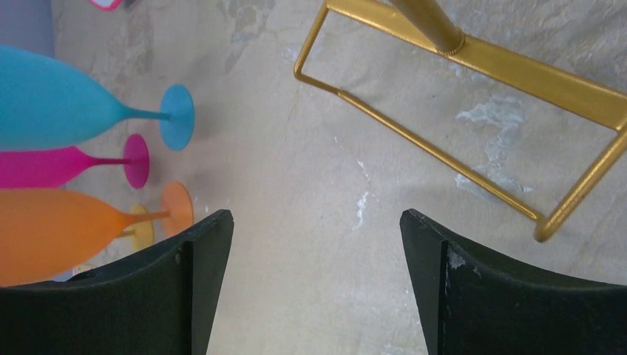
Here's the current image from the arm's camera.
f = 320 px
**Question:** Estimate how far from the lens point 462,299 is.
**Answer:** The depth is 0.088 meters.

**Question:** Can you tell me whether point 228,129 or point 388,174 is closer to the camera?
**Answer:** It's point 388,174.

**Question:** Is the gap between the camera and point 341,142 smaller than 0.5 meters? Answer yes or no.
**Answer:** yes

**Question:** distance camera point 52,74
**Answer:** The depth is 0.253 meters.

